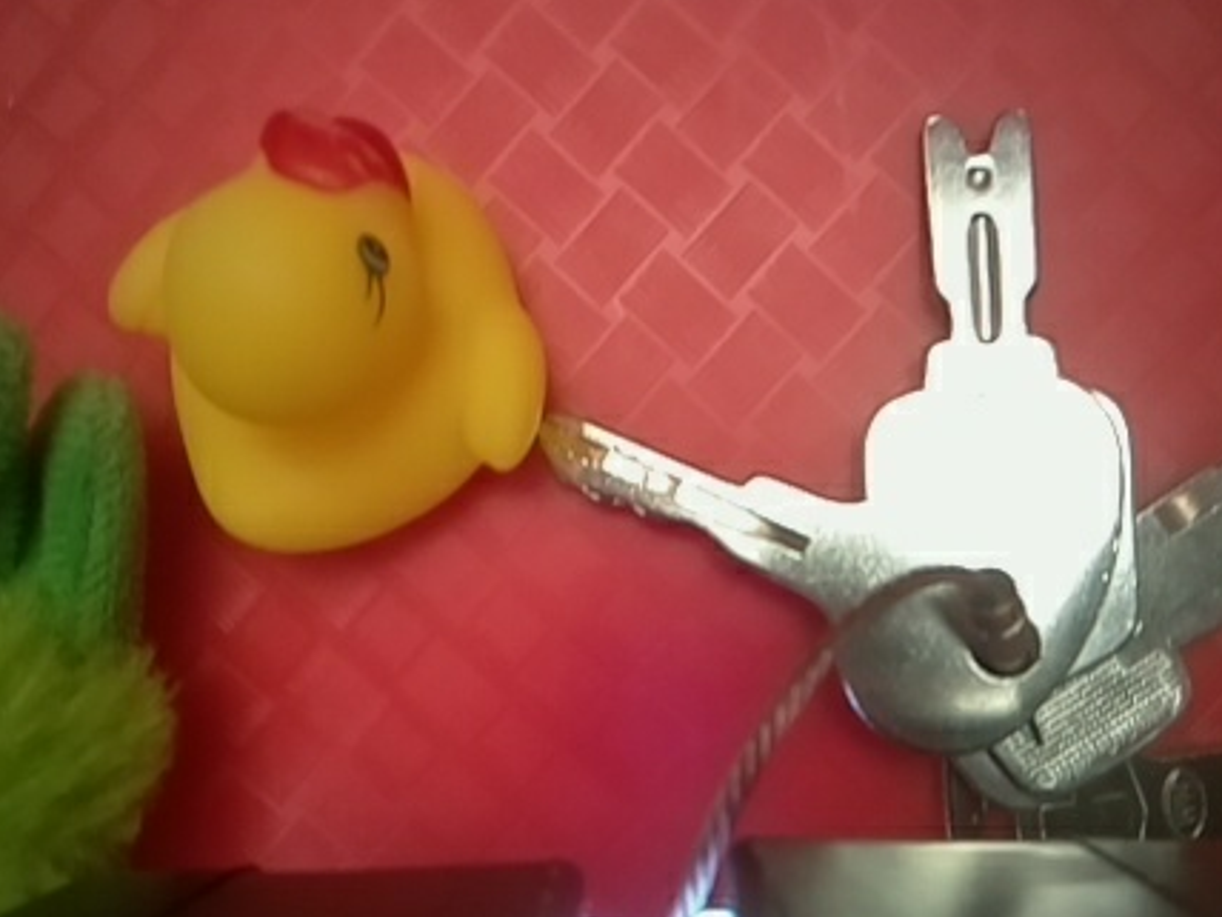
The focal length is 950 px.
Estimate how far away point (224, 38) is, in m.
0.09
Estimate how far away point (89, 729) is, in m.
0.07
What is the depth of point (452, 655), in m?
0.09
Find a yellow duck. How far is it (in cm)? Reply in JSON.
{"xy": [335, 304], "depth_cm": 6.3}
